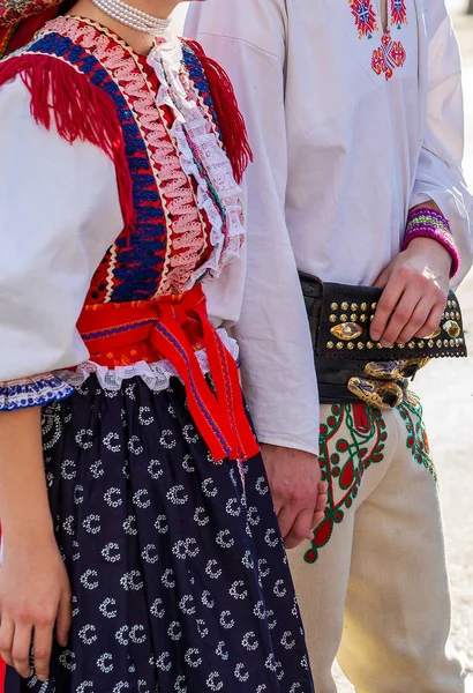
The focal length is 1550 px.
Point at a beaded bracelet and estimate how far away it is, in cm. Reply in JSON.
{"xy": [432, 230], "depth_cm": 189.8}
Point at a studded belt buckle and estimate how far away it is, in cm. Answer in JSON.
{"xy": [377, 392], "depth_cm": 187.2}
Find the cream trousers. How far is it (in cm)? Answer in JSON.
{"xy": [377, 558], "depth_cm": 196.7}
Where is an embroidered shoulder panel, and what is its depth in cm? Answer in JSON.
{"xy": [150, 168], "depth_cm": 155.6}
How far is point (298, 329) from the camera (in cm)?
176.0
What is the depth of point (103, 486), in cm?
155.0
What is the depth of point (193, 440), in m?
1.606
